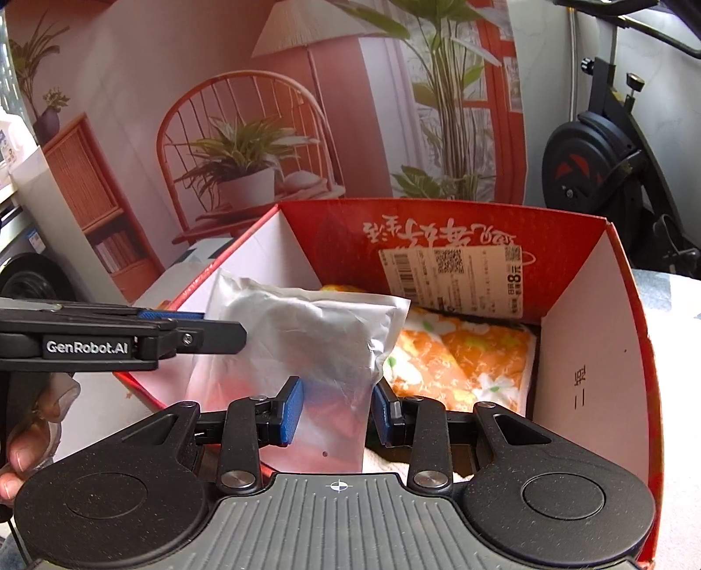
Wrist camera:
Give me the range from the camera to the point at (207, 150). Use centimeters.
Measured from the camera, the point at (207, 150) is 66.1 cm away.
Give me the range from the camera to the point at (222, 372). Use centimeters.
Measured from the camera, the point at (222, 372) is 17.7 cm away.
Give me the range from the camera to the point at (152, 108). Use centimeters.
Measured from the camera, the point at (152, 108) is 56.6 cm away.
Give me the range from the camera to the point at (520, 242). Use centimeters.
Measured from the camera, the point at (520, 242) is 22.7 cm away.
